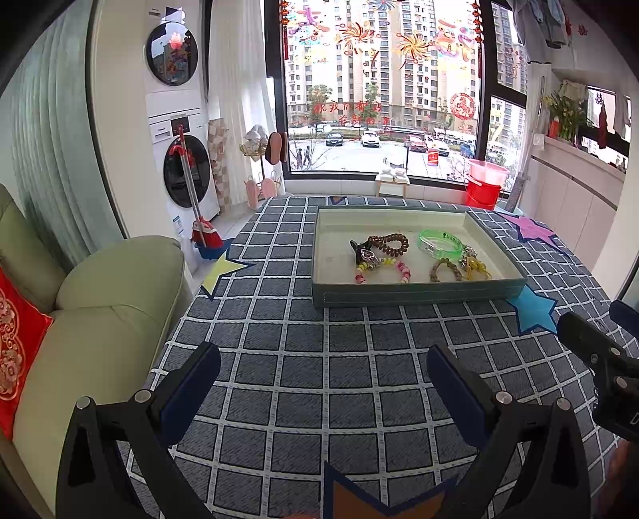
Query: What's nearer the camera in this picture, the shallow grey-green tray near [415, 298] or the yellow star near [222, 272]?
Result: the shallow grey-green tray
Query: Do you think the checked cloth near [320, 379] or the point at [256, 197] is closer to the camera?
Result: the checked cloth near [320, 379]
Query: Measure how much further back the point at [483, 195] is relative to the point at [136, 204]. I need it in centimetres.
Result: 86.7 cm
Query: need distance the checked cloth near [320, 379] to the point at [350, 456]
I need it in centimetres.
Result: 7.5 cm
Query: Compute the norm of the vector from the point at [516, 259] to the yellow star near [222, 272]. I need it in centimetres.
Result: 49.0 cm
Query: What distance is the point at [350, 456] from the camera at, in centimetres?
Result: 14.6 cm
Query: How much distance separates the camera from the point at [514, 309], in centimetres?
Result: 25.0 cm
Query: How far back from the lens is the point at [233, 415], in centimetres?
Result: 17.3 cm
